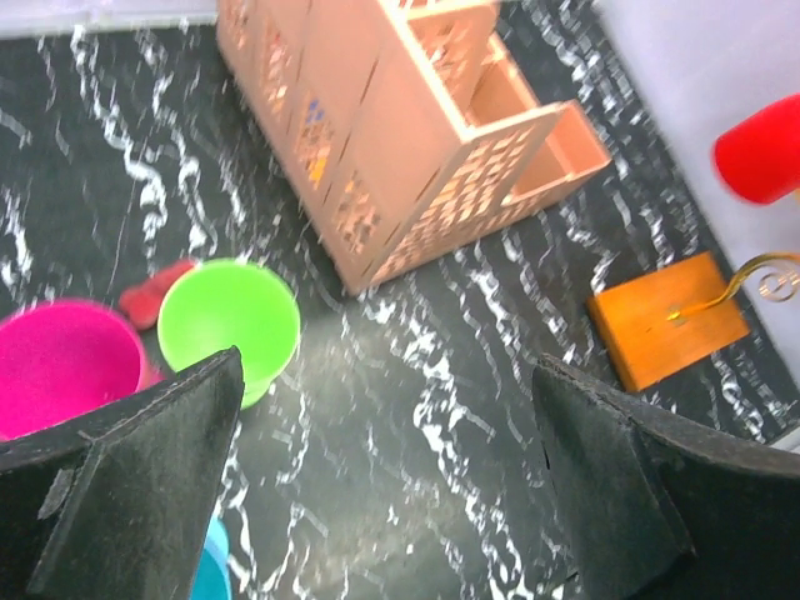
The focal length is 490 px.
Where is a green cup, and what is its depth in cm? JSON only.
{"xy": [229, 303], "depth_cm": 33.2}
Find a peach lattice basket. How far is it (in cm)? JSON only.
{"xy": [415, 143], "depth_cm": 29.7}
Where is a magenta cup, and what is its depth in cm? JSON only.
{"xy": [73, 356], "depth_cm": 30.3}
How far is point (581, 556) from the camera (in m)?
0.109
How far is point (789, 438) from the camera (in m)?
0.630
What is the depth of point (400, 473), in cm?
46.9
